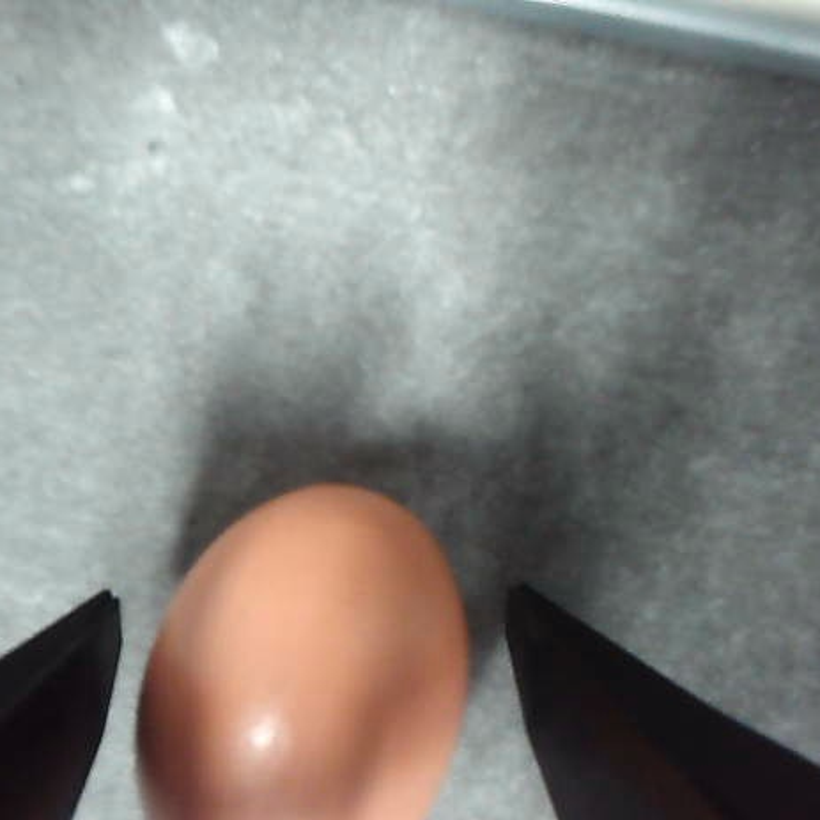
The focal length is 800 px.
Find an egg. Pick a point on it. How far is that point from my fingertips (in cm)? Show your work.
Where the fingertips would meet: at (318, 614), depth ≈ 12.3 cm
Egg: at (303, 695), depth ≈ 9.3 cm
Forward = object depth - fingertip depth = 9.3 - 12.3 = -3.0 cm
Right of the fingertips ≈ -0.2 cm
Down from the fingertips ≈ 0.2 cm
Total distance = sqrt(forward^2 + right^2 + down^2) = sqrt((-3.0)^2 + (-0.2)^2 + 0.2^2) = 3.0 cm
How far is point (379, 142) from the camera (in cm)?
13.1
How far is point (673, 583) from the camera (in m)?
0.121
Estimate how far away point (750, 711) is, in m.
0.118
